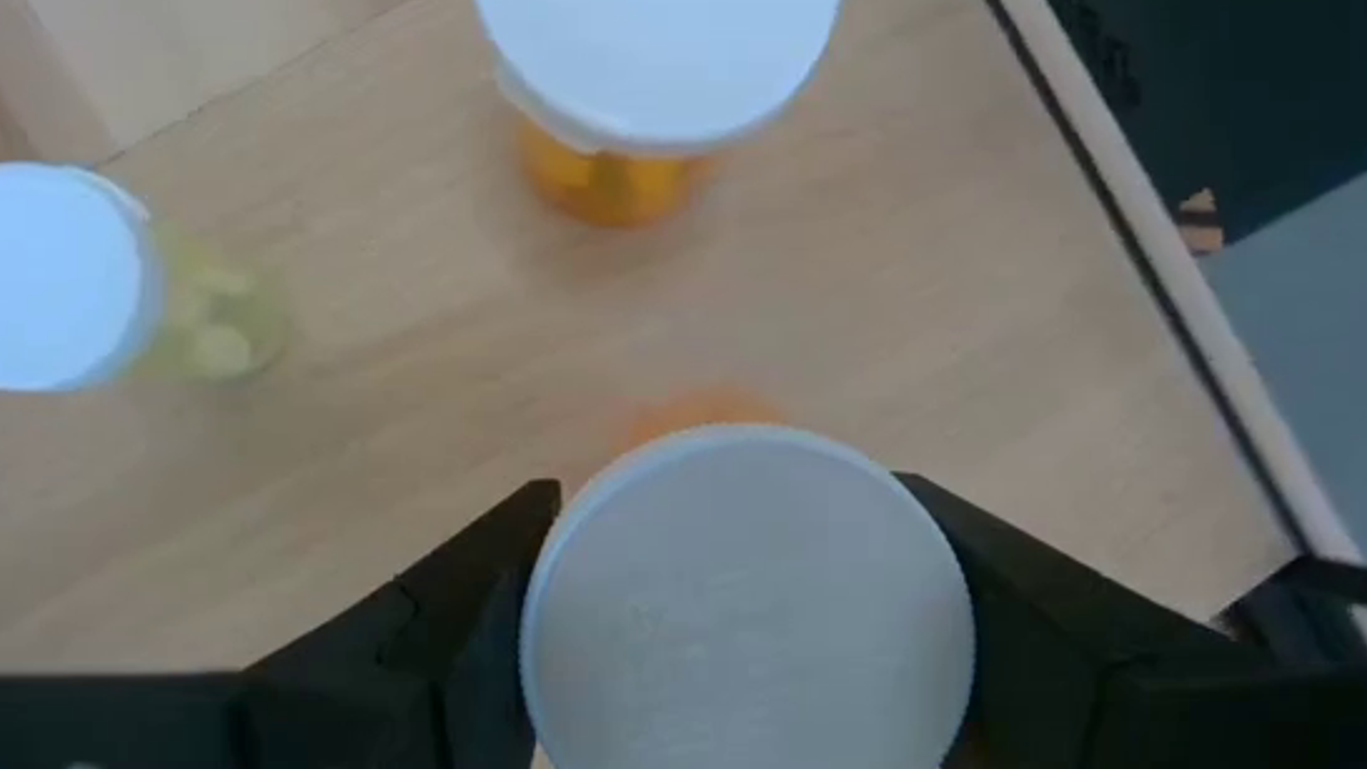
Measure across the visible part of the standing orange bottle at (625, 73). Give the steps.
Physical size ≈ 4.1 cm
Opposite edges: (496, 73), (812, 73)
Size in the image = 812 - 496 = 316 px
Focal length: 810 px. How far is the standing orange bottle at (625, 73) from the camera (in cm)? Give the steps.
Distance from the camera = focal length × physical size / size in the image = 810 × 4.1 / 316 = 10.5 cm
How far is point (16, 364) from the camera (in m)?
0.094
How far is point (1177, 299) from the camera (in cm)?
20.9
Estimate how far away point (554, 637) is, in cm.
8.4
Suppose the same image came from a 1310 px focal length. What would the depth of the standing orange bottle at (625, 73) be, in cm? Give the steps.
Distance from the camera = focal length × physical size / size in the image = 1310 × 4.1 / 316 = 17.0 cm
